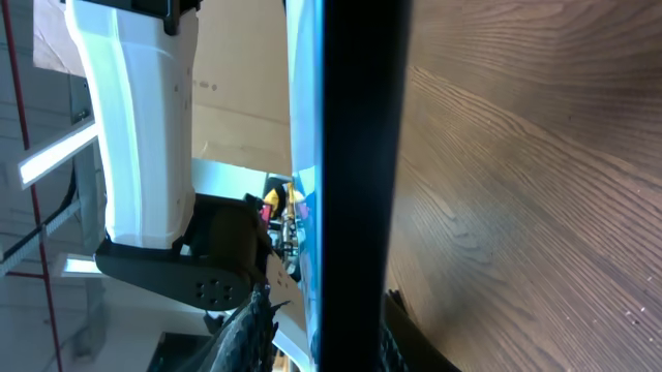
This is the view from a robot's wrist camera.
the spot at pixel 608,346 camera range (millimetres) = 258
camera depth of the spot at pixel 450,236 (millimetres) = 497
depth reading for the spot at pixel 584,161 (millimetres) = 303
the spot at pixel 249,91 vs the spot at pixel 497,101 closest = spot at pixel 497,101
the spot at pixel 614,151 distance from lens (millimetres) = 278
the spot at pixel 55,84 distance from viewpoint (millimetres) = 3442
